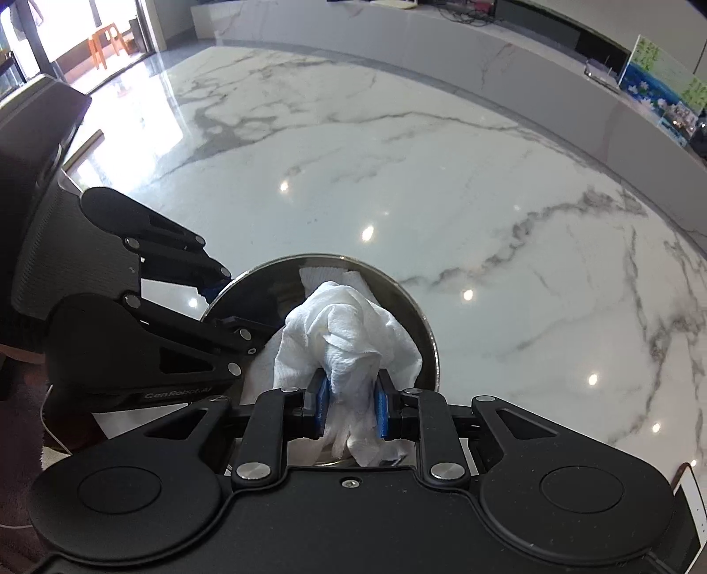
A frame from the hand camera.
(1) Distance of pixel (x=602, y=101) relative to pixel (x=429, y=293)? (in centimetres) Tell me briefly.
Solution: Around 124.9 cm.
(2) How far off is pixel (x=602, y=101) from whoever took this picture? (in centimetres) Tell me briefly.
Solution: 79.1 cm or so.
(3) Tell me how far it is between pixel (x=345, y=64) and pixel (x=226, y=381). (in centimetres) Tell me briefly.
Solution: Just about 54.7 cm.
